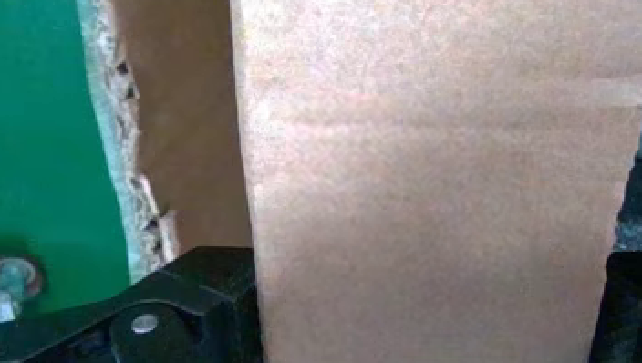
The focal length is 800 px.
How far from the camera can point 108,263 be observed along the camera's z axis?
116.0 cm

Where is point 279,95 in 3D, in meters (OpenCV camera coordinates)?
(-0.006, -0.012, 0.113)

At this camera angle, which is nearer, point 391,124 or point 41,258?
point 391,124

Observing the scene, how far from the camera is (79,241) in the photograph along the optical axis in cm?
114.7

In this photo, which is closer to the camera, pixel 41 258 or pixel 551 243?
pixel 551 243

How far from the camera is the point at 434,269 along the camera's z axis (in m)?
0.127

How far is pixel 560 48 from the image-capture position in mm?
106

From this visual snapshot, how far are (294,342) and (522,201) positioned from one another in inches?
1.80

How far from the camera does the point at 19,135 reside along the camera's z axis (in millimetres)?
1059

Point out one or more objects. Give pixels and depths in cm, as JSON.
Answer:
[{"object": "small box", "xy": [444, 163], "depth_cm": 11.7}]

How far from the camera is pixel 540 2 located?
0.103m

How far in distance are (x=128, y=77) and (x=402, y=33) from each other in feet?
0.329

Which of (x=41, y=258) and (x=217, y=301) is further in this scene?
(x=41, y=258)

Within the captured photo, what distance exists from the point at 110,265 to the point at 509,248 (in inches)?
43.02

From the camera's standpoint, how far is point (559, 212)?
120mm

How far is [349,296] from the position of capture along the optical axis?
13.0 centimetres

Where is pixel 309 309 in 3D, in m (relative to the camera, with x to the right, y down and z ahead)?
(-0.002, 0.021, 0.132)
